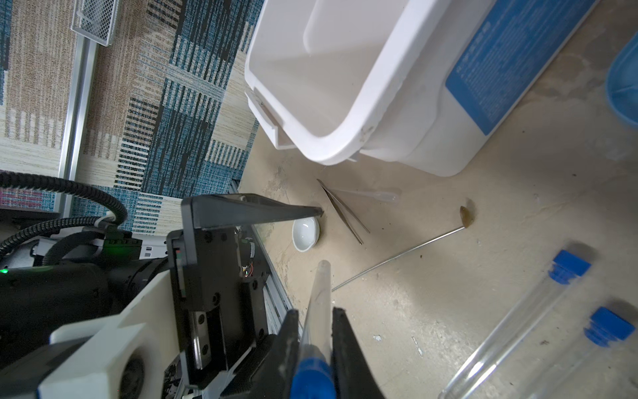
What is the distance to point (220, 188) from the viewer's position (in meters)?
0.791

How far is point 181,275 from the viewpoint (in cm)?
15.1

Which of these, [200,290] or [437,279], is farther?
[437,279]

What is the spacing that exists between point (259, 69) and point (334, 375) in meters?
0.277

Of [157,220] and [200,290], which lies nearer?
[200,290]

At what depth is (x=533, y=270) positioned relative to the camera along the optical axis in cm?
17.4

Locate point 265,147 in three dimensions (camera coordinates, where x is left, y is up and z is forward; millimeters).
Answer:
(133, 124, 606)

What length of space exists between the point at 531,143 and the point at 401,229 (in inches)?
5.33

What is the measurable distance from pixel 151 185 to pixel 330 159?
757 mm

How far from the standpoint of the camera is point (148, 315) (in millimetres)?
120

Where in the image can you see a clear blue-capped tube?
[319,293]

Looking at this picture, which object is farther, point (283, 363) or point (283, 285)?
point (283, 285)

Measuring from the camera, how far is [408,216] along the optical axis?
0.260 metres

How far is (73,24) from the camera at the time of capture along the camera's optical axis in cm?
45.3

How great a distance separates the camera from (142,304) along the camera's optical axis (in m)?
0.116

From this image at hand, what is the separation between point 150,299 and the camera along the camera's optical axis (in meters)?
0.125

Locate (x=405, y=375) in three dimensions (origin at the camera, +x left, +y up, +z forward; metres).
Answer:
(-0.094, -0.175, 0.235)

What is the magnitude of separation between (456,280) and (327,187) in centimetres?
22.2
